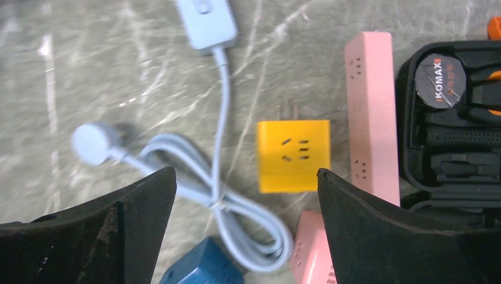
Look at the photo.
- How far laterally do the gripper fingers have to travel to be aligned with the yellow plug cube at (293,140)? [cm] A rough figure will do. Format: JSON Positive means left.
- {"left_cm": -4}
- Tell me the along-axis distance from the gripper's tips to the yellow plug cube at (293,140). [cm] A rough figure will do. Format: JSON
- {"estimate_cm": 5}
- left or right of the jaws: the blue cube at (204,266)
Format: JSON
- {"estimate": "left"}
